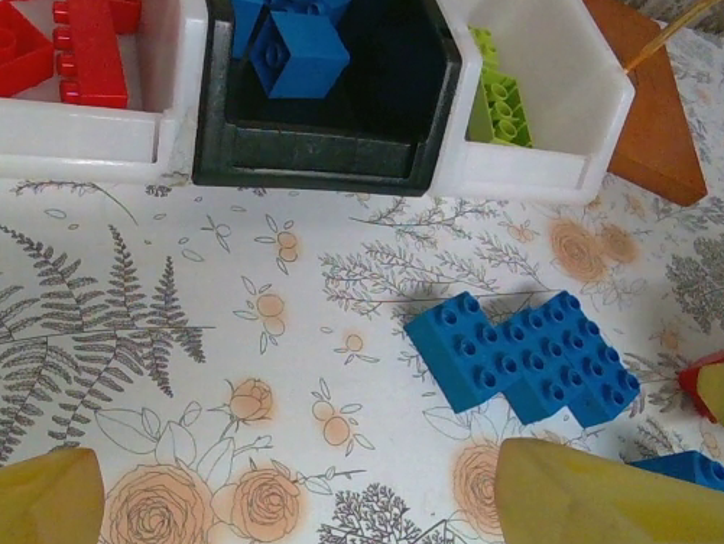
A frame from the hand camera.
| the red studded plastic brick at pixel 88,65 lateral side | Left |
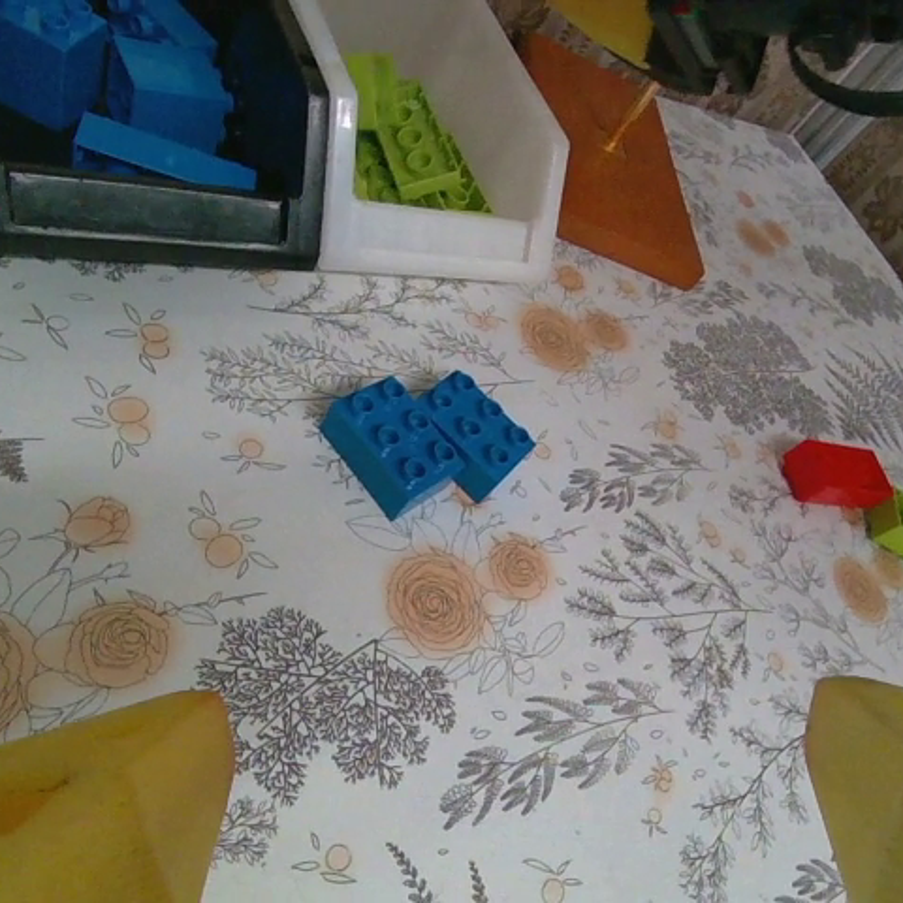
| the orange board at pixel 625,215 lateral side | Right |
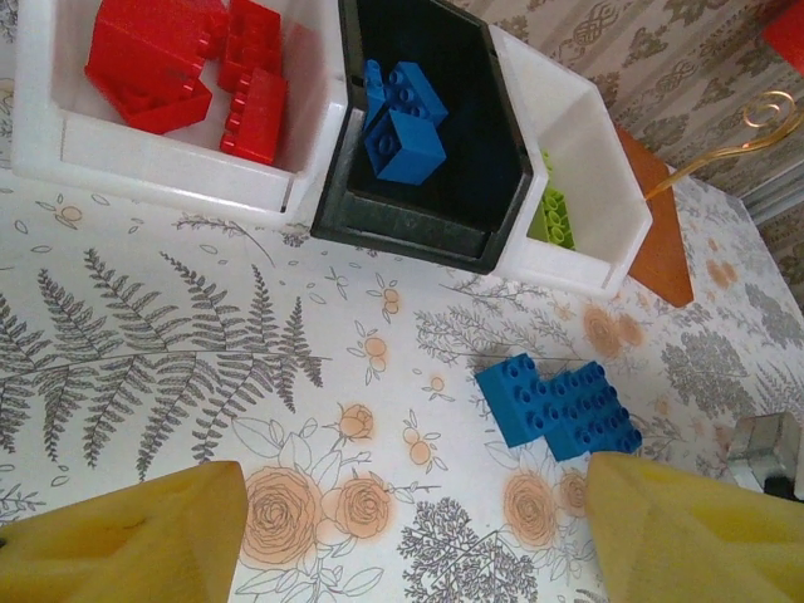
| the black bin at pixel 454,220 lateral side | Right |
